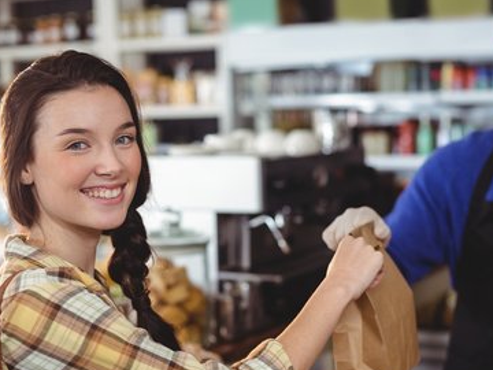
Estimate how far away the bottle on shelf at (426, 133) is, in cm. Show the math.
Edges: (425, 115), (425, 155)
True span ≈ 25.9 cm
Span in pixels = 155 - 115 = 40 px
Focal length ≈ 940 px
Depth = focal length × true span / span in pixels = 940 × 25.9 / 40 = 608.6 cm
